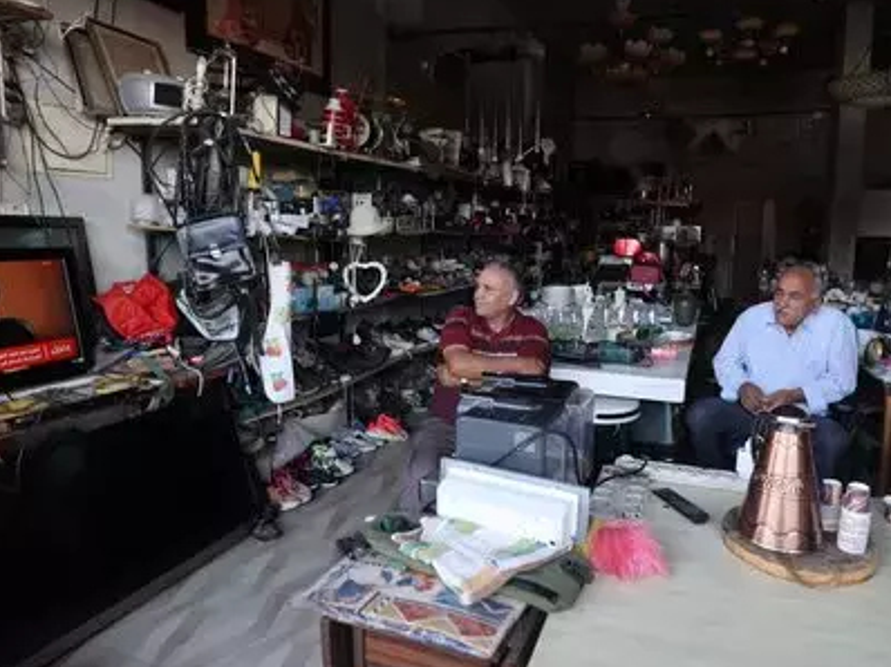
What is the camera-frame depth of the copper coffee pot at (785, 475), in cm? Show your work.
Opposite edges: (782, 413), (781, 554)
Actual size across the line of sight ≈ 27.2 cm
Size in pixels = √((782 - 781)² + (554 - 413)²) = 141 px
Focal length ≈ 620 px
Distance = focal length × actual size / size in pixels = 620 × 27.2 / 141 = 119.6 cm
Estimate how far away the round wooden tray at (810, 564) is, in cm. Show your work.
Opposite edges: (720, 527), (874, 574)
Actual size across the line of sight ≈ 29.9 cm
Size in pixels = √((874 - 720)² + (574 - 527)²) = 161 px
Distance = focal length × actual size / size in pixels = 620 × 29.9 / 161 = 115.1 cm
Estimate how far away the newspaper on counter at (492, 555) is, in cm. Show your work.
Opposite edges: (393, 538), (571, 551)
Actual size across the line of sight ≈ 31.8 cm
Size in pixels = √((571 - 393)² + (551 - 538)²) = 178 px
Distance = focal length × actual size / size in pixels = 620 × 31.8 / 178 = 110.8 cm
